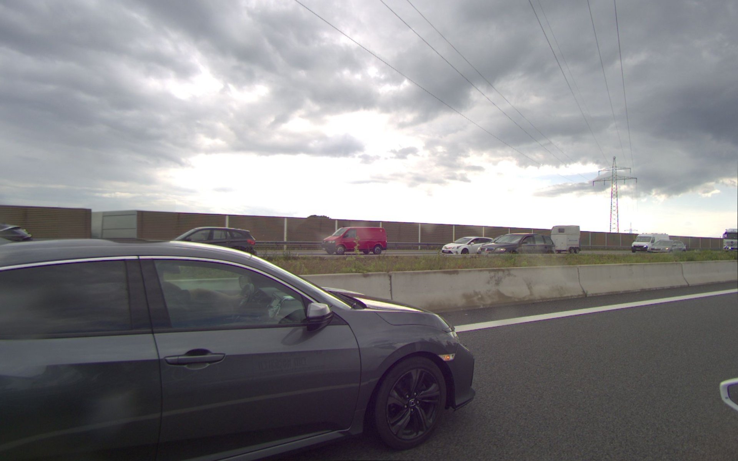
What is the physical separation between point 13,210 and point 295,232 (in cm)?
1926

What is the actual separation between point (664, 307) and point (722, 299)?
256 centimetres

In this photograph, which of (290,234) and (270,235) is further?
(290,234)

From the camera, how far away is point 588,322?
667 centimetres

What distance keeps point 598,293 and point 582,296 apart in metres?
0.84

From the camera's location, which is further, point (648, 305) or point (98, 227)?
point (98, 227)

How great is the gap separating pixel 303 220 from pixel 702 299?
29485mm

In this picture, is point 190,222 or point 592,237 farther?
point 592,237

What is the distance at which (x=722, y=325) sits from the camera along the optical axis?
6541 mm

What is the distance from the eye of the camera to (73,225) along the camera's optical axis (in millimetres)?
26524

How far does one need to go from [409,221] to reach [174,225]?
2255cm

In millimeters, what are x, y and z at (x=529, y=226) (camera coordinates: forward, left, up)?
(52196, -21718, 981)

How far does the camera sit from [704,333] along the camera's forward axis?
5967 mm

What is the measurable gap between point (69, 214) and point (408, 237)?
94.9 feet

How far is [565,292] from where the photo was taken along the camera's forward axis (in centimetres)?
969

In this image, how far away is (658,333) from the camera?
6.01 m

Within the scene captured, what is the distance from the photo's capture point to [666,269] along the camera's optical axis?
12.8 metres

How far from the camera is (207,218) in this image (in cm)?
3082

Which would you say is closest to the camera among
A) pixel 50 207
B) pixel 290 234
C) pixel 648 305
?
pixel 648 305

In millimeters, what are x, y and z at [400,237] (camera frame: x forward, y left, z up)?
(40453, -3080, -458)

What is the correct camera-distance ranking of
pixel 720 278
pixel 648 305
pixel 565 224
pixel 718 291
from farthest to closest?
1. pixel 565 224
2. pixel 720 278
3. pixel 718 291
4. pixel 648 305

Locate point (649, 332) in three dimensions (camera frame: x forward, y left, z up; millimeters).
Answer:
(6041, -4438, -1521)

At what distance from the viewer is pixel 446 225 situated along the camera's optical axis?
143 feet
